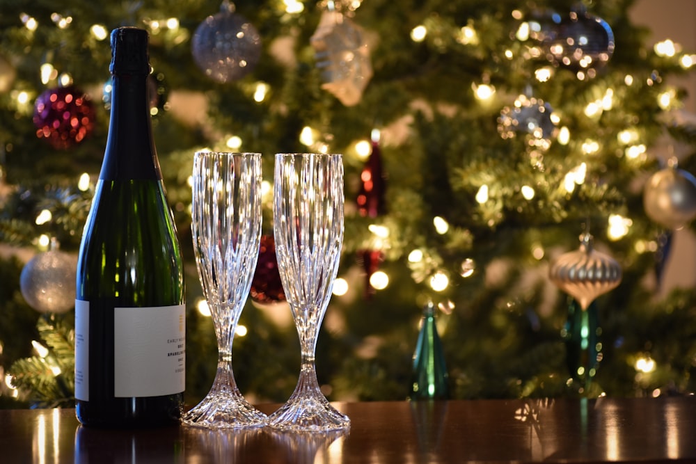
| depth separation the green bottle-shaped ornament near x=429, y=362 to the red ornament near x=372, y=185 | 26 centimetres |
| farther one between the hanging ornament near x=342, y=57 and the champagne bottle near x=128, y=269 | The hanging ornament |
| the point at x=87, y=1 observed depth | 152 centimetres |
